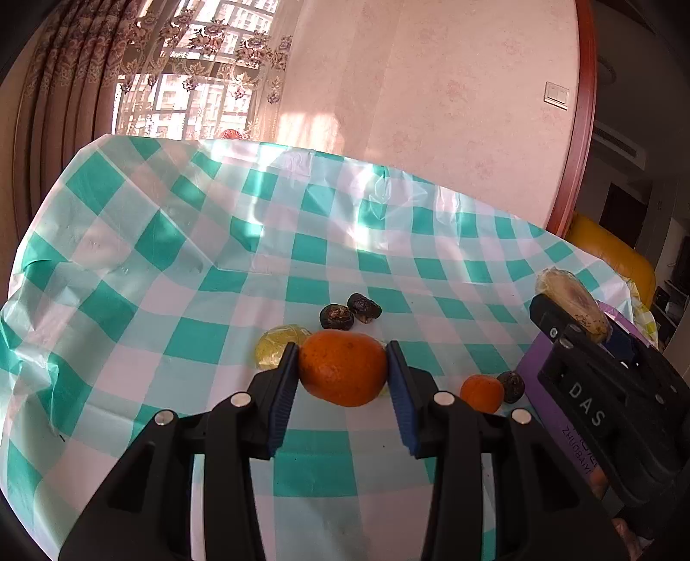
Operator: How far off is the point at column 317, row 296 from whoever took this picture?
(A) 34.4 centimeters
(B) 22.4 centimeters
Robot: A
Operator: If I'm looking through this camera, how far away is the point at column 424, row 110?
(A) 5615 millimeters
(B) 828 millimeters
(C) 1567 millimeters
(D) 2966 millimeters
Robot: B
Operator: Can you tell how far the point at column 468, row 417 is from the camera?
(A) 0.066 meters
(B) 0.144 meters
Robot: A
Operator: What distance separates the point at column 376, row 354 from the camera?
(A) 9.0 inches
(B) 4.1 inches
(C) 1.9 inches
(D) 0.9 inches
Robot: B
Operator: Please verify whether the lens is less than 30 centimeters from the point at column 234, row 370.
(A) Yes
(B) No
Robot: A
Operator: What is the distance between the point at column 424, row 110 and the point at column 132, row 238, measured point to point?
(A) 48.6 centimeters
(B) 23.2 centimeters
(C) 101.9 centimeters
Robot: C
